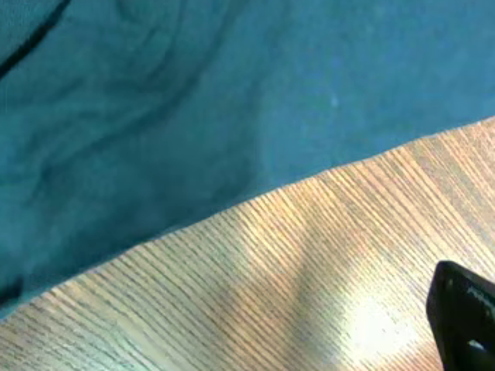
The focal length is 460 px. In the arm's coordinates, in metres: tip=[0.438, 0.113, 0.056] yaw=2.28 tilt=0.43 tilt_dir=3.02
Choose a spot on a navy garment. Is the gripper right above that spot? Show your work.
Navy garment: pixel (83, 50)
Going straight down, the gripper lands at: (151, 198)
Error right in the image ≈ -0.021 m
Error up in the image ≈ 0.047 m
Image right, in the arm's axes = (cos(yaw), sin(yaw)) = (cos(2.28), sin(2.28)) = (-0.651, 0.759)
Image up, in the arm's axes = (-sin(yaw), cos(yaw)) = (-0.759, -0.651)
Move = error right × image right + error up × image up = -0.021 × (-0.651, 0.759) + 0.047 × (-0.759, -0.651) = (-0.022, -0.047) m
Target = tip + move = (0.438, 0.113) + (-0.022, -0.047) = (0.416, 0.066) m
Length of the move = √((-0.022)² + (-0.047)²) = 0.052 m
Lined up (within 0.02 m)? 0.052 ≥ 0.02, so no
